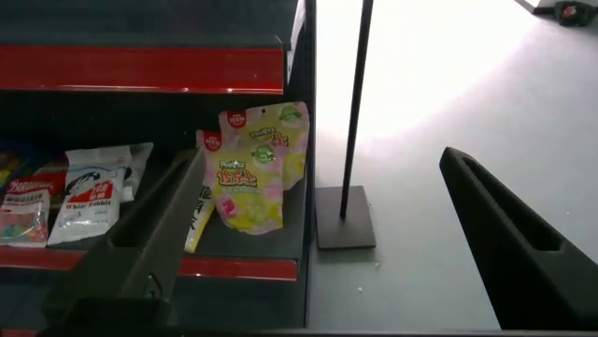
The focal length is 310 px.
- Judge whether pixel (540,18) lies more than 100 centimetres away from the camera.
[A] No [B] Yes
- [B] Yes
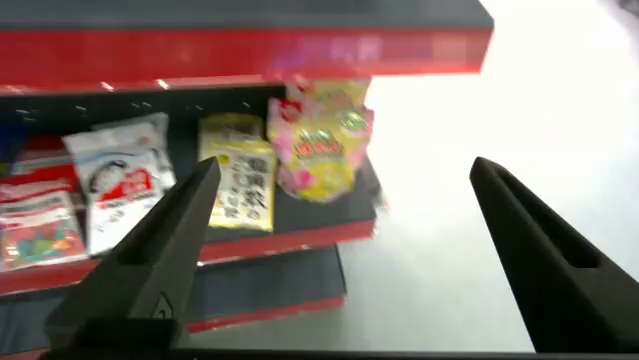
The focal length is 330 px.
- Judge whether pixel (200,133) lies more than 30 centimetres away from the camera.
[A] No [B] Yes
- [B] Yes
